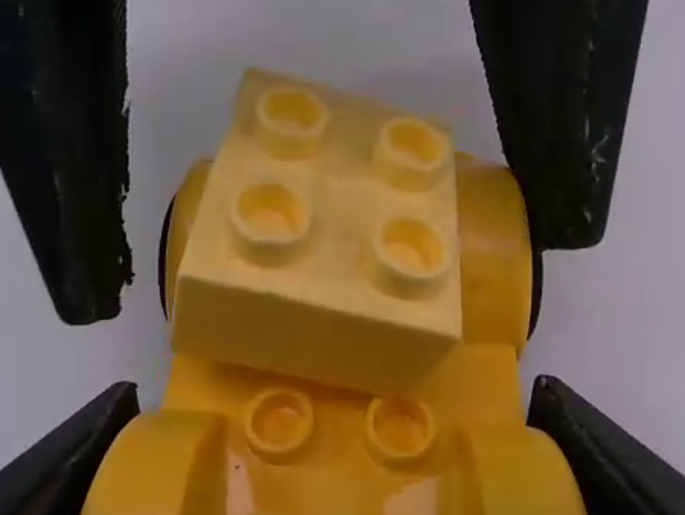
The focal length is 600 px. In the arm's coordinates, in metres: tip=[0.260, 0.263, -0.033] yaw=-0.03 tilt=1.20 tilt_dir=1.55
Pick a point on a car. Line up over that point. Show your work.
Car: pixel (338, 485)
Going straight down, the gripper lands at: (336, 413)
Error right in the image: about 0.000 m
Error up in the image: about -0.015 m
Image right, in the arm's axes = (cos(yaw), sin(yaw)) = (cos(-0.03), sin(-0.03)) = (1.000, -0.030)
Image up, in the arm's axes = (-sin(yaw), cos(yaw)) = (0.030, 1.000)
Move = error right * image right + error up * image up = 0.000 * (1.000, -0.030) + (-0.015) * (0.030, 1.000) = (0.000, -0.015) m
New position = tip + move = (0.260, 0.263) + (0.000, -0.015) = (0.260, 0.248) m
Distance to move = sqrt(0.000^2 + (-0.015)^2) = 0.015 m
Lined up before moving (within 0.02 m)? 0.015 < 0.02, so yes
